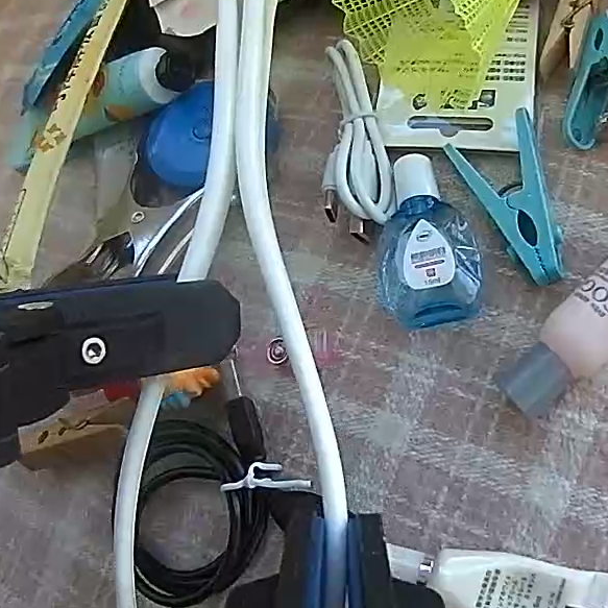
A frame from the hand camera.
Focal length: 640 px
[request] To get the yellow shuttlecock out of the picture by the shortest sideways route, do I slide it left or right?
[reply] right
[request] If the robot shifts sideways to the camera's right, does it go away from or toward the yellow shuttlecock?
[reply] toward
